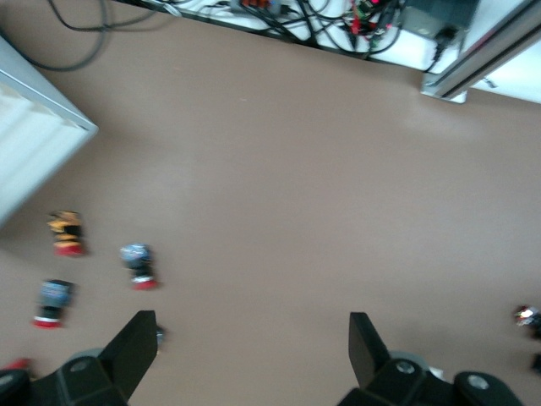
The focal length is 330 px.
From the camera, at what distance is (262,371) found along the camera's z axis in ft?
1.884

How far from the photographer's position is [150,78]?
0.600 m

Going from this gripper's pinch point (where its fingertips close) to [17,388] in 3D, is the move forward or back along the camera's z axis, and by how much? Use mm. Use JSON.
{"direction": "back", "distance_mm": 70}

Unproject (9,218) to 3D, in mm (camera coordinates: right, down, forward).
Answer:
(-472, 21, 582)

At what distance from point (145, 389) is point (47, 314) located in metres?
0.211

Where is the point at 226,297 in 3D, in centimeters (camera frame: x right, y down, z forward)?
(-8.2, 16.1, 58.1)

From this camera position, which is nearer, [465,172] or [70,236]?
[70,236]

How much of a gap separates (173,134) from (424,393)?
0.578 meters

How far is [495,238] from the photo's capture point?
595 millimetres

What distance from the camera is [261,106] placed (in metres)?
0.600

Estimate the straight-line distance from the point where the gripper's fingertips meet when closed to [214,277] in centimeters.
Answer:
43.3

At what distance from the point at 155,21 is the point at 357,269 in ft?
1.935

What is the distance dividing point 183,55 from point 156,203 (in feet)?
0.912

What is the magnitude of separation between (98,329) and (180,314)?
0.481 feet

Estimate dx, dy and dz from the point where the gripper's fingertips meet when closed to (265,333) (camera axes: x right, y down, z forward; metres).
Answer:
(-0.003, 0.162, 0.414)

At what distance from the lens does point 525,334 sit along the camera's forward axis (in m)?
0.587

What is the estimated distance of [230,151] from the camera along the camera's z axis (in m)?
0.595

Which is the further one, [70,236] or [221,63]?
[221,63]

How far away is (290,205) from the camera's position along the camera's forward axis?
23.30 inches

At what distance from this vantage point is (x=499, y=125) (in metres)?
0.606

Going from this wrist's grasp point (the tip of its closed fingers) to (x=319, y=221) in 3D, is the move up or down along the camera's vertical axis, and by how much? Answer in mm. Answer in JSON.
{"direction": "up", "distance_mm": 36}

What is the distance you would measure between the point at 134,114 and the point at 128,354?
562 millimetres

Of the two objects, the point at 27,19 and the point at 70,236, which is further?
the point at 27,19

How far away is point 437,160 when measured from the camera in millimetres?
600

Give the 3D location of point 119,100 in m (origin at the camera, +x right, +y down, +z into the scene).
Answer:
(-0.282, -0.195, 0.597)
